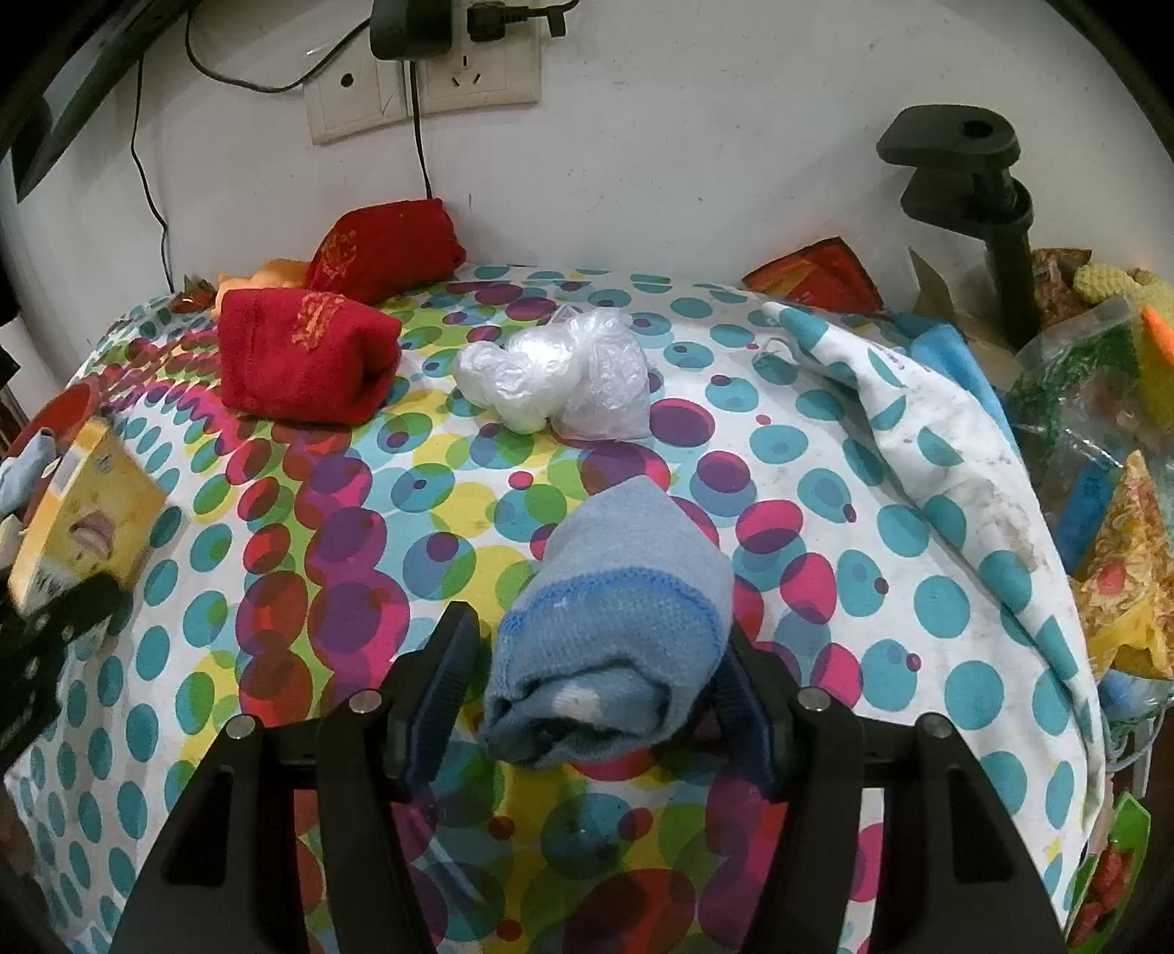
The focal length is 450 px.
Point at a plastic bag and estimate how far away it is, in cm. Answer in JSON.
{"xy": [577, 372], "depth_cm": 15.0}
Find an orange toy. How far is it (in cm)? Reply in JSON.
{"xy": [279, 273], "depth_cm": 22.9}
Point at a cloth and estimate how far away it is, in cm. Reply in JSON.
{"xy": [299, 356], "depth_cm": 16.2}
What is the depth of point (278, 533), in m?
0.15
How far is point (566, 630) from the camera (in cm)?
7.5
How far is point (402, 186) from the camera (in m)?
0.24
